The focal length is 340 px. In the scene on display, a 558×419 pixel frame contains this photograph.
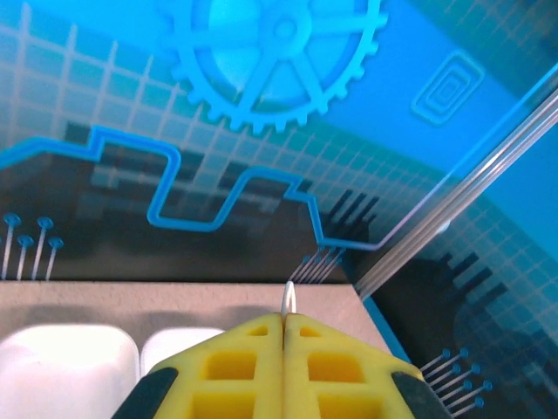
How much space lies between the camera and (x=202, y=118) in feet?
1.472

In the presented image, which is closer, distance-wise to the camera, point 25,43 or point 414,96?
point 25,43

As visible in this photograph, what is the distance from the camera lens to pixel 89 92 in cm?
37.4

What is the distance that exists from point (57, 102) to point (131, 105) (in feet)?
0.245

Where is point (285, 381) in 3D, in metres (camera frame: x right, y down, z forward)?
(0.001, 0.031, 0.060)

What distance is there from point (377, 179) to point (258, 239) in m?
0.269

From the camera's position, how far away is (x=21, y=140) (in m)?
0.382

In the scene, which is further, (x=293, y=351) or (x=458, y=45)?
(x=458, y=45)

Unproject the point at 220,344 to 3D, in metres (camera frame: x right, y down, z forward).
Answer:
(-0.013, 0.029, 0.073)

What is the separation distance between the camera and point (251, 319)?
69.4 cm

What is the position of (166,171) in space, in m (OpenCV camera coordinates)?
(-0.160, -0.054, 0.485)

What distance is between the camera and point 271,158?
542mm

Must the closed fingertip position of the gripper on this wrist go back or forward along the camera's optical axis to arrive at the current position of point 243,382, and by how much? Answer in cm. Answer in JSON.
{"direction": "back", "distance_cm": 3.4}

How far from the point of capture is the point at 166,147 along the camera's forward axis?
459 millimetres

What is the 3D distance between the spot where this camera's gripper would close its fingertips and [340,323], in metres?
0.788

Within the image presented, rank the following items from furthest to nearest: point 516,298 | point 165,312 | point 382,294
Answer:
point 382,294, point 516,298, point 165,312

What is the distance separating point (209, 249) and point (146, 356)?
0.223 m

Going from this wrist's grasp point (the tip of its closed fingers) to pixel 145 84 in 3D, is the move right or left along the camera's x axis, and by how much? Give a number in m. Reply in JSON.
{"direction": "left", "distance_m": 0.156}

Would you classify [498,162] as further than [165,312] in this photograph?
Yes

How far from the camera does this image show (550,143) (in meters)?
0.694

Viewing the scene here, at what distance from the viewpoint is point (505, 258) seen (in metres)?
0.732

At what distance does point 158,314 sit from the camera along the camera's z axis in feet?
1.947

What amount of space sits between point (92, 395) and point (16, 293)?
19.3cm

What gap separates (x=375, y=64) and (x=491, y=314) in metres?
0.605

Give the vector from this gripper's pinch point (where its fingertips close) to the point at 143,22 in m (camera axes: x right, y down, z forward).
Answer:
(-0.141, -0.227, 0.254)

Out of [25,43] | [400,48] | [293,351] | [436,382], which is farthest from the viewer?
[436,382]

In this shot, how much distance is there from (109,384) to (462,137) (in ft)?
2.488
